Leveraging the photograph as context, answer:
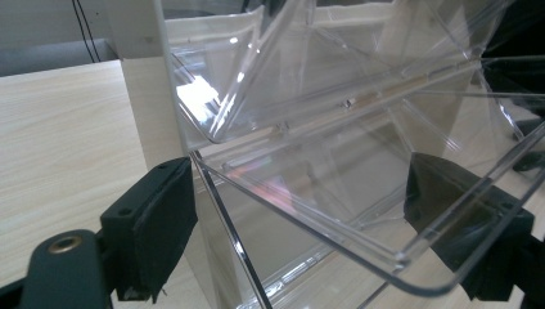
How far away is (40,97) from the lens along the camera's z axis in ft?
1.015

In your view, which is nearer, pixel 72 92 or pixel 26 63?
pixel 72 92

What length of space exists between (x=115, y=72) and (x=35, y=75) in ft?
0.286

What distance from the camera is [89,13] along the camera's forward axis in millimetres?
1180

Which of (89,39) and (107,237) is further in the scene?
(89,39)

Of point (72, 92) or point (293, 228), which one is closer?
point (293, 228)

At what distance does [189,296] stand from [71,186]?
5.56 inches

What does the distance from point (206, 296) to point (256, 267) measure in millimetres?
40

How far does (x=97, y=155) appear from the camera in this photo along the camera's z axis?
0.854 ft

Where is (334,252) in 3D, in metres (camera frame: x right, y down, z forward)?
(0.049, 0.078, 0.221)

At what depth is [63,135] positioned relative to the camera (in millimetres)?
272

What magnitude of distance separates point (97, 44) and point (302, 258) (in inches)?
57.38

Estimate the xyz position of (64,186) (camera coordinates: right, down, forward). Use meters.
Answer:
(-0.174, 0.026, 0.232)

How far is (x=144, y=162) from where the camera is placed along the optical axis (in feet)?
0.855

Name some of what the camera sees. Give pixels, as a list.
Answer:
- clear drawer (359, 160)

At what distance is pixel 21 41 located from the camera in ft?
3.929

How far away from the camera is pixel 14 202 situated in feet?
0.708

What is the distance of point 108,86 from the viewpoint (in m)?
0.339
